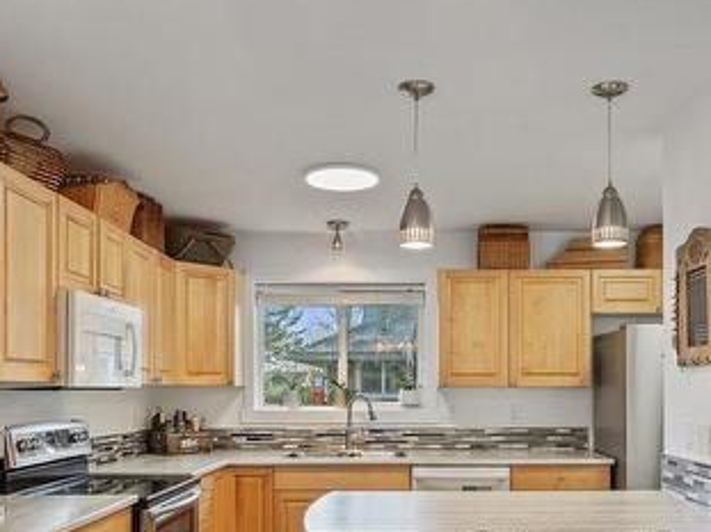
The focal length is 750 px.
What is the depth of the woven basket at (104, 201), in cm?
340.2
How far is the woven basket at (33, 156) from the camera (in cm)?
287.7
